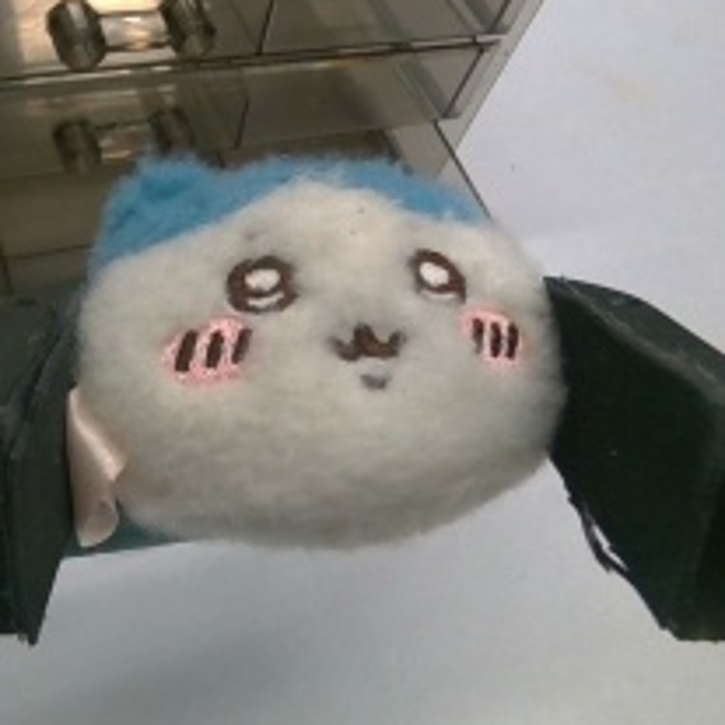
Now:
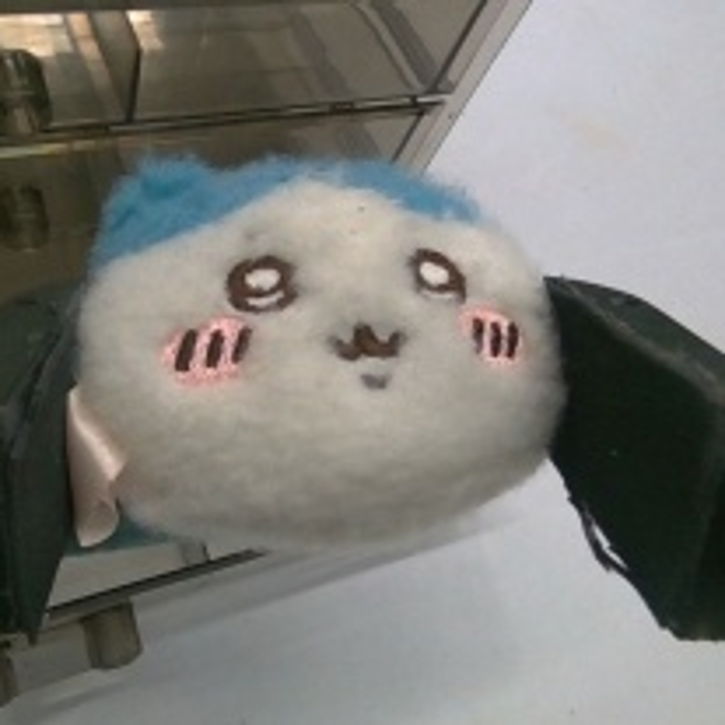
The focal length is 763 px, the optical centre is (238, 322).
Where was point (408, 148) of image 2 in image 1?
[469, 82]
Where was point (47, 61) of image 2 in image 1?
[208, 1]
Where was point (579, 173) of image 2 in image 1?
[608, 119]
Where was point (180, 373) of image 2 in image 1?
moved
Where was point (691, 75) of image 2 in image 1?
[707, 35]
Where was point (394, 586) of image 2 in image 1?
hidden
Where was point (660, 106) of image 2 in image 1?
[678, 63]
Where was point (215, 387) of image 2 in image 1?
moved
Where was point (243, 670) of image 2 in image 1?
hidden
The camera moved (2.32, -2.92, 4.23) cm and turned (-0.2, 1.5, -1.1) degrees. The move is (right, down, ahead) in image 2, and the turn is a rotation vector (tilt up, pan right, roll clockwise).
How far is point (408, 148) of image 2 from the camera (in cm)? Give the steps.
Match in image 1: (469, 82)
Lens distortion: small
Corrected for the turn = (469, 82) rotated by (0.2, -1.5, 1.1) degrees = (452, 85)
Shift in y = 85 - 148 = -63 px
Pixels from centre = 85 - 322 = -237 px
Depth = (focal length * move down - pixels from centre * move ahead) / shift = (763 * (-2.92) - (-237) * 4.23) / (-63) = (-2227.96 - (-1002.51)) / (-63) = -1225.45 / (-63) = 19.5 cm
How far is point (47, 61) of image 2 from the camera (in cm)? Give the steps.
Match in image 1: (208, 1)
Lens distortion: small
Corrected for the turn = (208, 1) rotated by (0.2, -1.5, 1.1) degrees = (194, -3)
Shift in x = 194 - 47 = 147 px
Pixels from centre = 194 - 238 = -44 px
Depth = (focal length * move right - pixels from centre * move ahead) / shift = (763 * 2.32 - (-44) * 4.23) / 147 = (1770.16 - (-186.12)) / 147 = 1956.28 / 147 = 13.3 cm
